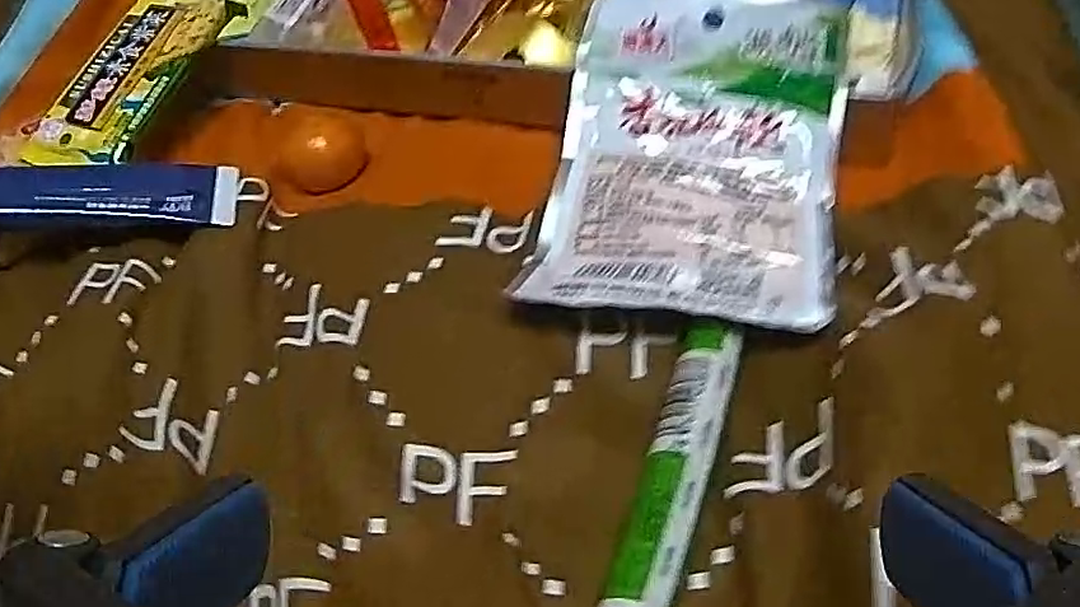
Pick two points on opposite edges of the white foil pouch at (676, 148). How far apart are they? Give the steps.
Physical span ≈ 9.9 cm
Edges: (564, 136), (835, 166)
Apparent span = √((835 - 564)² + (166 - 136)²) = 273 px
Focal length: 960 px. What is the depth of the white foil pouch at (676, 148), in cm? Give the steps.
Depth = focal length · physical span / apparent span = 960 · 9.9 / 273 = 34.8 cm
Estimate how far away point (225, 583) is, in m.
0.110
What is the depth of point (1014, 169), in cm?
30.8
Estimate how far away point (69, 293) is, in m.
0.304
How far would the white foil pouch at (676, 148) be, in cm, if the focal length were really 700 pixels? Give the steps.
Depth = focal length · physical span / apparent span = 700 · 9.9 / 273 = 25.4 cm
